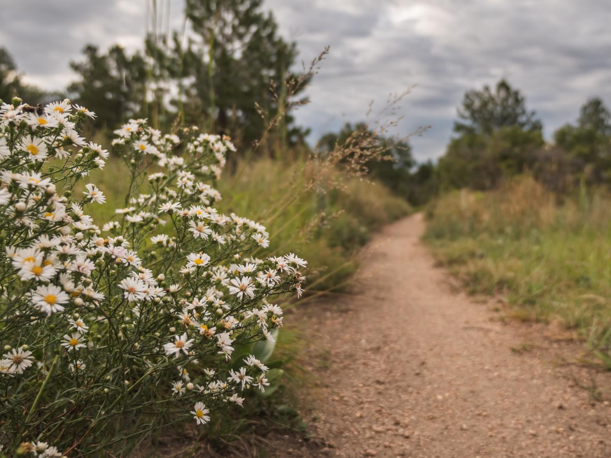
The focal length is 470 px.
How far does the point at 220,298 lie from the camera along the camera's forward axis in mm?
1352

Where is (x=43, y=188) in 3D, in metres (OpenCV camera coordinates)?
(-0.58, -0.09, 1.12)

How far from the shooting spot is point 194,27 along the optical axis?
1507cm

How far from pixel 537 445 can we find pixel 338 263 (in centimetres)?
209

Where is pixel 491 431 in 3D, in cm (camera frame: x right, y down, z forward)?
(93, 101, 231)

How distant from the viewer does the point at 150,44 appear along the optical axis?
11.1 feet

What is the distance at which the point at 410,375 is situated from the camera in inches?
113

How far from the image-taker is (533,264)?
477 cm

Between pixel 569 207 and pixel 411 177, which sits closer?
pixel 569 207

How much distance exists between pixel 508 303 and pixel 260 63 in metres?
14.0

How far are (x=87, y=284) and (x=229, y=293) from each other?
428 millimetres

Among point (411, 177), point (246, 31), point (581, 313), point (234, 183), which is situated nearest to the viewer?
point (234, 183)

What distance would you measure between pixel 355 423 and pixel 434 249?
15.0 ft

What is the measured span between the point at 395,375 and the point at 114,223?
189cm

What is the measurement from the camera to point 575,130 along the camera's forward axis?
21582 mm

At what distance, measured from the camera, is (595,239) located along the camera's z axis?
17.8 ft

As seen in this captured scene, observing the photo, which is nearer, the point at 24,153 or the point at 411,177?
the point at 24,153

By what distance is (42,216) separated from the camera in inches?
45.4

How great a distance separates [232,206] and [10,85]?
780 inches

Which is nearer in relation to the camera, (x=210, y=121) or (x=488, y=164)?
(x=210, y=121)

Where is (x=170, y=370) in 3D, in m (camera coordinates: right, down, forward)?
(-0.45, 0.48, 1.67)

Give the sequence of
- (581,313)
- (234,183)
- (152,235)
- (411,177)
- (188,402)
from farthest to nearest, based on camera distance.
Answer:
(411,177)
(581,313)
(234,183)
(152,235)
(188,402)

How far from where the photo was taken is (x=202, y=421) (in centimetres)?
133
